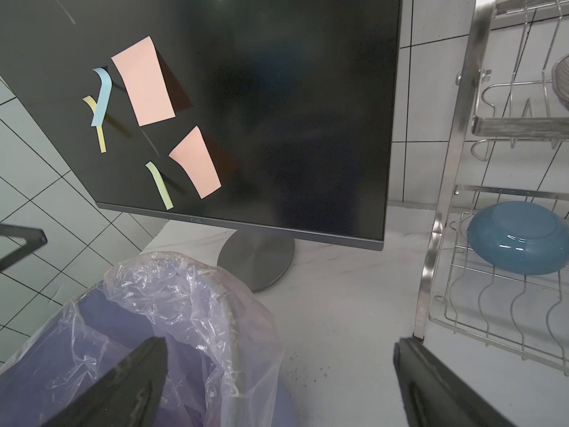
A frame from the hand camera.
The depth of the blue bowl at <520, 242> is 33 centimetres.
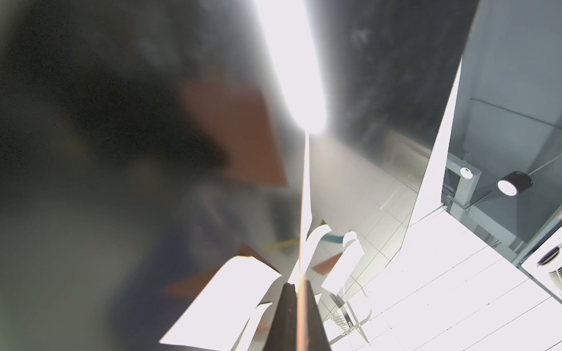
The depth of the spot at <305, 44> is 9 centimetres.
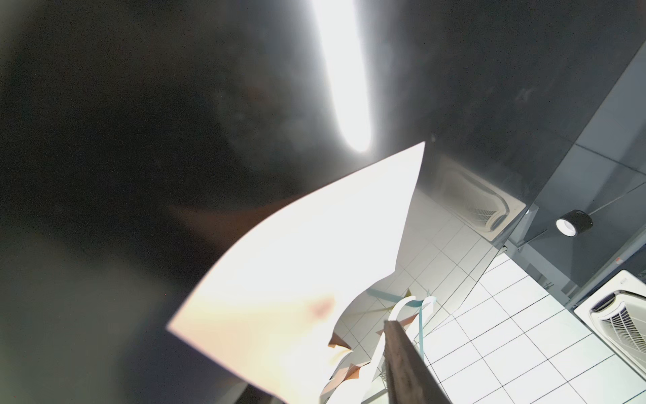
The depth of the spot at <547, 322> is 76 centimetres.
